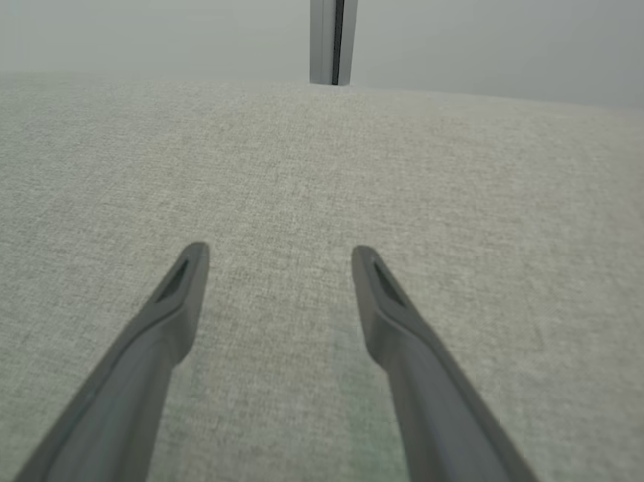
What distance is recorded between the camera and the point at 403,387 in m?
0.072

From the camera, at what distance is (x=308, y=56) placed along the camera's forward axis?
0.542 metres

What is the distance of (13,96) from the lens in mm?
256

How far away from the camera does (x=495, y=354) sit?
0.118 meters

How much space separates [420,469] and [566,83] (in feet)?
1.975

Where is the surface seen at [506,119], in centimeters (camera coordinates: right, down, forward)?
(12.0, -8.0, 24.8)

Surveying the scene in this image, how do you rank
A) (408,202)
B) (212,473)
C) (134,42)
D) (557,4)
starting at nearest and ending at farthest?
(212,473) < (408,202) < (557,4) < (134,42)

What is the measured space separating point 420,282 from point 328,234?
40mm

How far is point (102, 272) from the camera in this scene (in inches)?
5.16

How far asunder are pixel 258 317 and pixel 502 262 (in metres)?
0.095

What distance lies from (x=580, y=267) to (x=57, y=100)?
33.4 centimetres

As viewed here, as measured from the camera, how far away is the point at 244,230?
0.150 metres

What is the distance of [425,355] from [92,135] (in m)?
0.224

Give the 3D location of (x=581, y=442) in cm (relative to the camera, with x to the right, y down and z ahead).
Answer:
(6.9, 5.4, 10.3)

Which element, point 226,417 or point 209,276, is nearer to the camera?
point 226,417

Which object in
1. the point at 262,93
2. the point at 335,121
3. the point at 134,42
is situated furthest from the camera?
the point at 134,42

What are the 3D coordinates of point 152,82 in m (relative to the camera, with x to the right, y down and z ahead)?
(-0.141, -0.133, 0.286)

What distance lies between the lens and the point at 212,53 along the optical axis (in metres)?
0.558

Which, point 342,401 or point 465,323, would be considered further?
point 465,323

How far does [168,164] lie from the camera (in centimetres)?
18.3

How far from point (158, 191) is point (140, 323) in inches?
4.30

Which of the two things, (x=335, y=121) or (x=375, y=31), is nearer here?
(x=335, y=121)

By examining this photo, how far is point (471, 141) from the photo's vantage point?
21.7 centimetres
